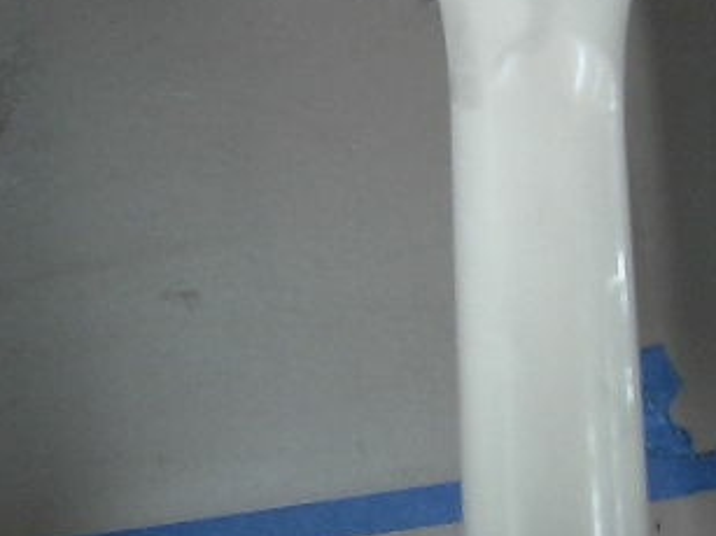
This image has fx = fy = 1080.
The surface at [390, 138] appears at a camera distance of 26.0 cm.
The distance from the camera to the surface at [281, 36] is 26.2 cm.
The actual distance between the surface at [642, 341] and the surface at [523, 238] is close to 12.9 cm.
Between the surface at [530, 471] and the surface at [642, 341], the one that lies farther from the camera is the surface at [642, 341].
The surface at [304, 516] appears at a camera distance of 26.7 cm.
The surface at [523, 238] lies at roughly 13.8 cm from the camera.
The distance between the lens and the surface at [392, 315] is 26.3 cm.
